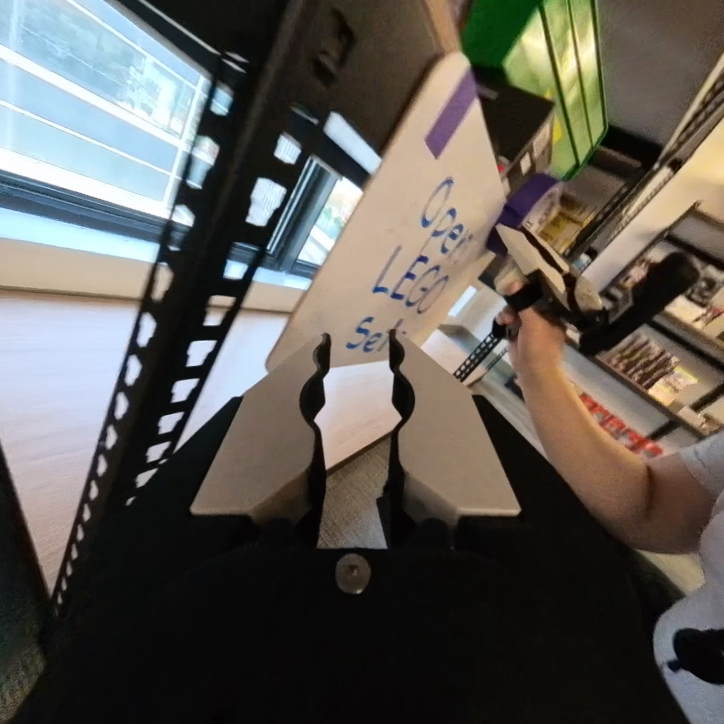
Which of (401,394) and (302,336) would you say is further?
(302,336)

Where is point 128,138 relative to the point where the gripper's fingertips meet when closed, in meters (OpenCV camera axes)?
(-0.501, -0.465, 0.501)

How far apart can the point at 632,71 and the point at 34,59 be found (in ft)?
4.071

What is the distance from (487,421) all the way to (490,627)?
0.159 ft

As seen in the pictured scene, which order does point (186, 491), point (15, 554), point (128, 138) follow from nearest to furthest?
point (186, 491)
point (15, 554)
point (128, 138)

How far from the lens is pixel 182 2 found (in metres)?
0.123

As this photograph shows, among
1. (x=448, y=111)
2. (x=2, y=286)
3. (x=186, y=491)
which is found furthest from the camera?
(x=2, y=286)

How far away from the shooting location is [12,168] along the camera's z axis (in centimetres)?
56.5

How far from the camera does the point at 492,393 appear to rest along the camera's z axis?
2.368m

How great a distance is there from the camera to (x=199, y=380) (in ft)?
0.616

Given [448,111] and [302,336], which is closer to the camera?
[448,111]

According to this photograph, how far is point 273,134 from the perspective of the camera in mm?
120

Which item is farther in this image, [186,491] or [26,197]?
[26,197]

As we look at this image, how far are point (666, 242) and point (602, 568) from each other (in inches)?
149.94

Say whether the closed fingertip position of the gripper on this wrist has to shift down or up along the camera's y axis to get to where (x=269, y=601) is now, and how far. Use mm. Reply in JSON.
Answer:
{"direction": "down", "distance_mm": 51}

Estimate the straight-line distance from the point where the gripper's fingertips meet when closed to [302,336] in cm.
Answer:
8.8

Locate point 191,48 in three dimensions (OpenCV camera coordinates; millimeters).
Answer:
(-293, -539, 522)

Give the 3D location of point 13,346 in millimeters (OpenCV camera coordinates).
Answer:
(-575, -26, 501)

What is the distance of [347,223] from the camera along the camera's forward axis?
18.1cm

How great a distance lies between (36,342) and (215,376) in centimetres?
29.5

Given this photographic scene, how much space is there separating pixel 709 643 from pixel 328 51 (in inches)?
17.80

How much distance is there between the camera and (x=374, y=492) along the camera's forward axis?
0.838 metres

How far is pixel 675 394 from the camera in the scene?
89.47 inches

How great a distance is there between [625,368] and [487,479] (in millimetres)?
3145

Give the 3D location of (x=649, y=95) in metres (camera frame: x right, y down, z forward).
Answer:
(0.730, -0.677, 0.773)

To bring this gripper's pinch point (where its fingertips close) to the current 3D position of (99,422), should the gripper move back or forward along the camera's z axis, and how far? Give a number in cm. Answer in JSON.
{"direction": "forward", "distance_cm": 33.0}

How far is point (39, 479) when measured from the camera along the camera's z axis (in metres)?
0.389
